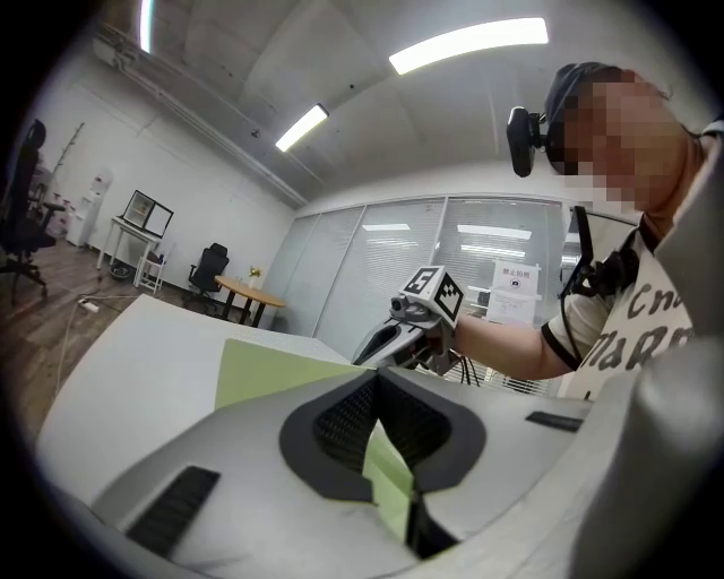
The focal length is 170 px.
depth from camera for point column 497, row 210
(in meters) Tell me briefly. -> 1.21 meters.
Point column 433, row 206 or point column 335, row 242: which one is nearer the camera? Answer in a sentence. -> Point column 433, row 206 sits closer.
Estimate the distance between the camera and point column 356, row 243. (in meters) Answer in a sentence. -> It's 1.99 meters away.
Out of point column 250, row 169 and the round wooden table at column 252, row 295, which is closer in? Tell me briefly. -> The round wooden table at column 252, row 295, it seems.
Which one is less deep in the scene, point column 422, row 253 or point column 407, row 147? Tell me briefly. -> Point column 422, row 253, by the look of it.
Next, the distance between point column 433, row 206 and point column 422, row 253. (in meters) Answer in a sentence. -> I get 0.57 meters.
